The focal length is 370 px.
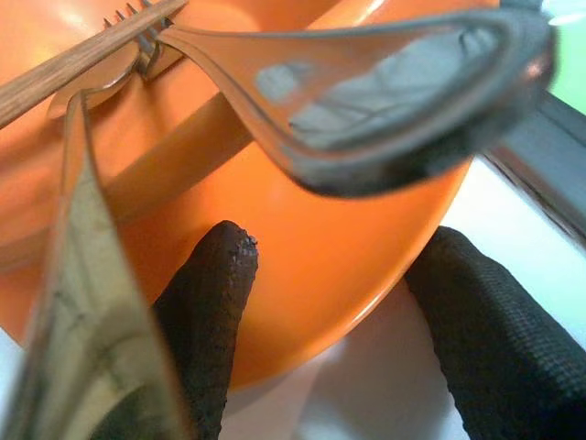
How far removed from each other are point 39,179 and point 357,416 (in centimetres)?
13.0

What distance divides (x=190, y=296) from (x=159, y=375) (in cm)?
1.5

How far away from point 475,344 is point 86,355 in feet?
0.229

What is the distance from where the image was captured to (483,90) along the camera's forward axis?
0.201 feet

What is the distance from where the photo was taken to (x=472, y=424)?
6.7 cm

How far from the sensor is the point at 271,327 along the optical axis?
8.5 centimetres

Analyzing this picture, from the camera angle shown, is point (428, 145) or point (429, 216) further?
point (429, 216)

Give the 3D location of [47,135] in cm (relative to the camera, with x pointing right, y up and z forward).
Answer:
(-9.2, 3.3, 13.6)

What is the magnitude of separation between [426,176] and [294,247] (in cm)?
4.6

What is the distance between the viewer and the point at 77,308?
0.075 m

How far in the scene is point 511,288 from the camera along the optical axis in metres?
0.068

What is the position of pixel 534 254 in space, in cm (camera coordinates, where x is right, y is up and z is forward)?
(6.6, -0.9, 10.1)

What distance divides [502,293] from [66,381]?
0.256 ft

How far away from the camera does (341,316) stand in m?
0.079

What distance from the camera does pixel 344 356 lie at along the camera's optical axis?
0.310 ft

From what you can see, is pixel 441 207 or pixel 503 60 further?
pixel 441 207

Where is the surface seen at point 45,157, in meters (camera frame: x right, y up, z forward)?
(-0.091, 0.024, 0.133)

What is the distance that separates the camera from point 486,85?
6.1cm

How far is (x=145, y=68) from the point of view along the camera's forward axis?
0.499ft
